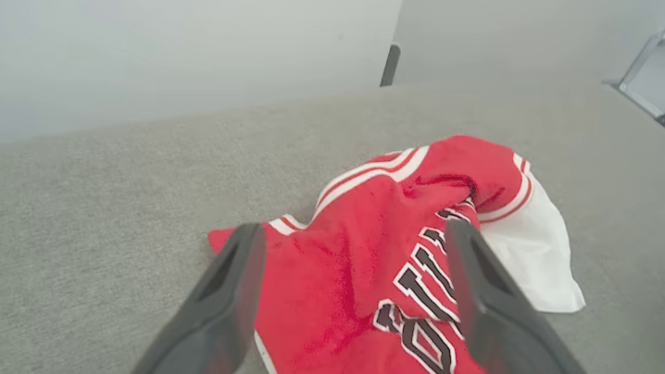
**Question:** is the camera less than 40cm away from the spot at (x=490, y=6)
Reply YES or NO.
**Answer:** NO.

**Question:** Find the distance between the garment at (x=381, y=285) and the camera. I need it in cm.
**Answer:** From the lens, the garment at (x=381, y=285) is about 23.3cm away.

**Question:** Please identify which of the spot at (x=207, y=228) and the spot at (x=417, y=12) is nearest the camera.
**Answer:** Of the two, the spot at (x=207, y=228) and the spot at (x=417, y=12), the one nearest the camera is the spot at (x=207, y=228).

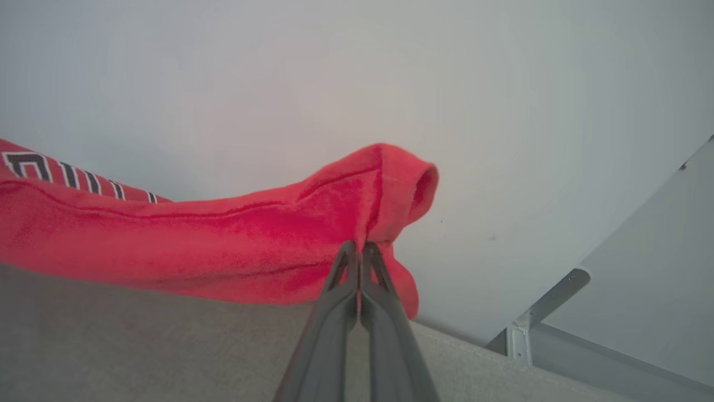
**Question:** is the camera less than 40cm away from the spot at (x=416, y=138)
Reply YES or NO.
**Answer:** YES.

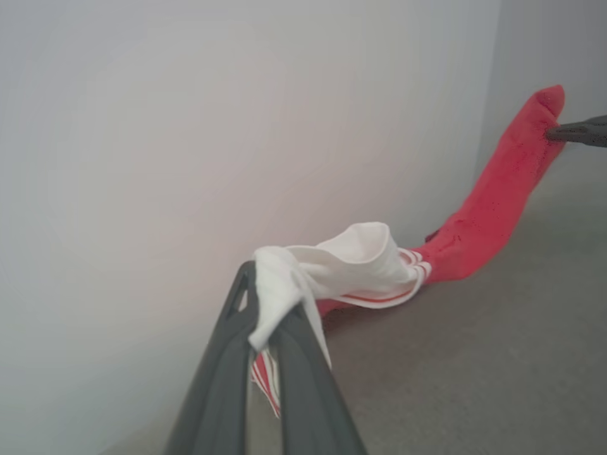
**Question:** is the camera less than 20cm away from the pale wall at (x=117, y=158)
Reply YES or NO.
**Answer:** NO.

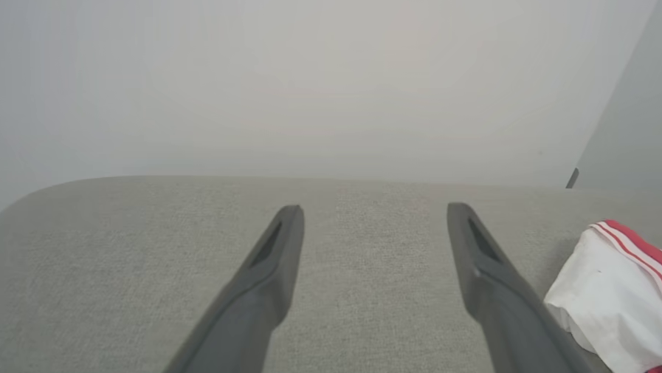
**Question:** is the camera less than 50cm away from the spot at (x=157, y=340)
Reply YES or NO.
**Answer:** YES.

